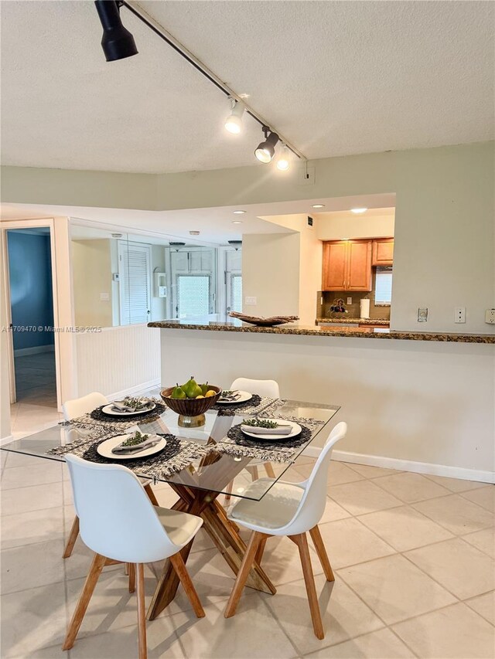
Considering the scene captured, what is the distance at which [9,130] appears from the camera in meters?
2.75

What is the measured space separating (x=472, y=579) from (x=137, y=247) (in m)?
5.26

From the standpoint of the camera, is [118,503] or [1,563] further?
[1,563]

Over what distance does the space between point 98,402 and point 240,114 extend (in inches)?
73.6

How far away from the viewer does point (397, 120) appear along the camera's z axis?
2594mm

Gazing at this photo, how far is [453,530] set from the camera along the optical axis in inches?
99.1

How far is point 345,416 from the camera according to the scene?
3506 mm

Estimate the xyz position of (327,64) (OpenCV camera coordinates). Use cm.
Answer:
(37, -121, 194)

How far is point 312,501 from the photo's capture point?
69.9 inches

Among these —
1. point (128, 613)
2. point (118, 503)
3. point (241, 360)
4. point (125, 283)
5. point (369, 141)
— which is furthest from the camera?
point (125, 283)

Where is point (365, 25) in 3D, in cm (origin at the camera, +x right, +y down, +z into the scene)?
(46, -119, 165)

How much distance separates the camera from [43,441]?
1992mm

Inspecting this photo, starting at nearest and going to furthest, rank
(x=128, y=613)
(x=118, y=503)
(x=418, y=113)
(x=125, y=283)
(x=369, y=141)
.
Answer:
1. (x=118, y=503)
2. (x=128, y=613)
3. (x=418, y=113)
4. (x=369, y=141)
5. (x=125, y=283)

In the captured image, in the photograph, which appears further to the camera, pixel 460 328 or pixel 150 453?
pixel 460 328

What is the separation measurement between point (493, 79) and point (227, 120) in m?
1.33

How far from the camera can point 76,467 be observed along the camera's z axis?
62.0 inches

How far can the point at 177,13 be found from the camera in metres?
1.59

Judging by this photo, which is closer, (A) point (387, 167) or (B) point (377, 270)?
(A) point (387, 167)

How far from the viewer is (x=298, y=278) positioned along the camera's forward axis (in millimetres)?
5332

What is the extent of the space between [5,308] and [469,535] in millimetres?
4384

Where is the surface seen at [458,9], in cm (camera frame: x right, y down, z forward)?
(78, -118, 157)

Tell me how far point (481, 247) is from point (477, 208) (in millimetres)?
283

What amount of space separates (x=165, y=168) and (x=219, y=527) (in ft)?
9.57
